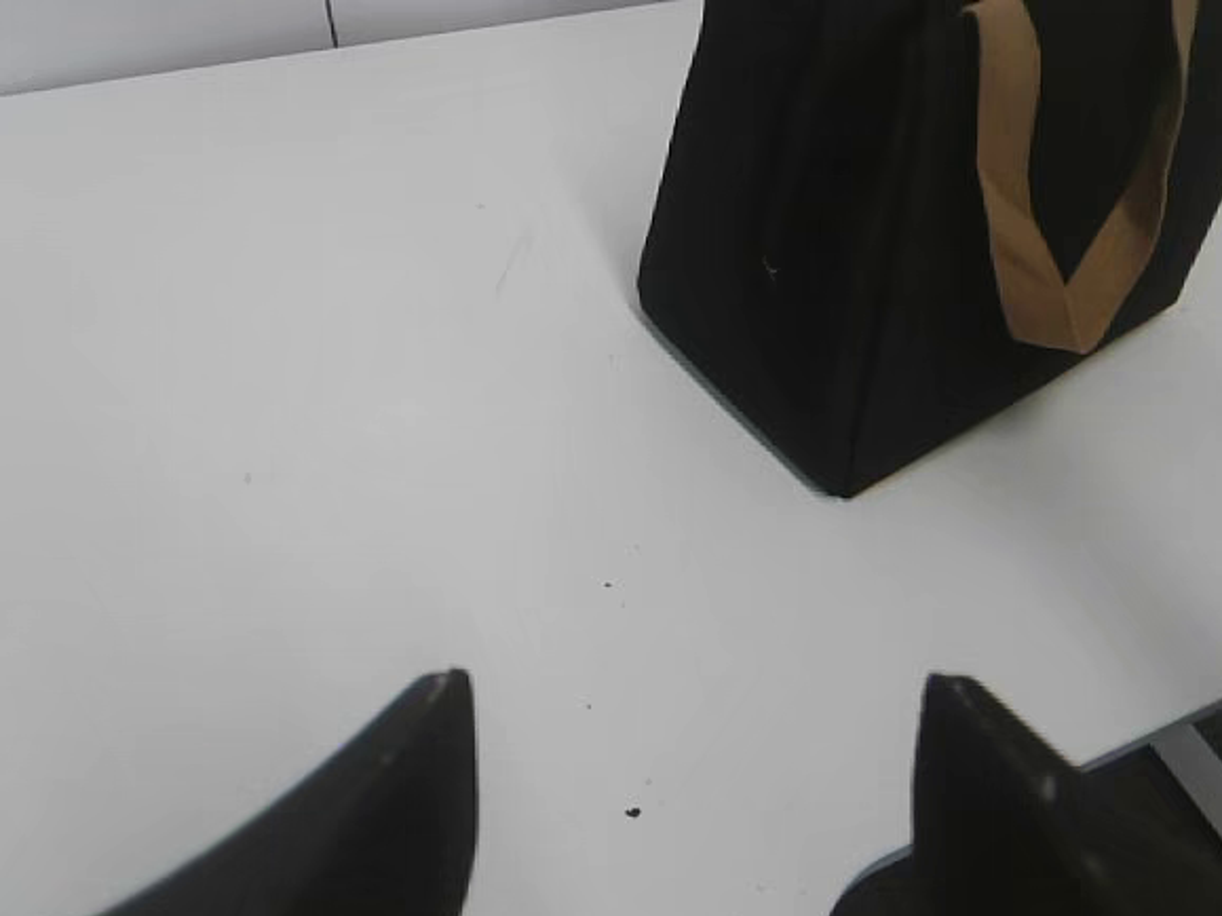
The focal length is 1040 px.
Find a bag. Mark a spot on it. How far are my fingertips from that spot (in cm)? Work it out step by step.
Where the fingertips would meet: at (694, 745), depth ≈ 12.0 cm
Bag: at (887, 235), depth ≈ 37.0 cm
Forward = object depth - fingertip depth = 37.0 - 12.0 = 25.0 cm
Right of the fingertips ≈ 7.3 cm
Down from the fingertips ≈ -11.6 cm
Straight-line distance = √(forward² + right² + down²) = √(25.0² + 7.3² + (-11.6)²) = 28.5 cm
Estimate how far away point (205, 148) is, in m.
0.574
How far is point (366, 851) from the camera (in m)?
0.084
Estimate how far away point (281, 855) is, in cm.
8.0
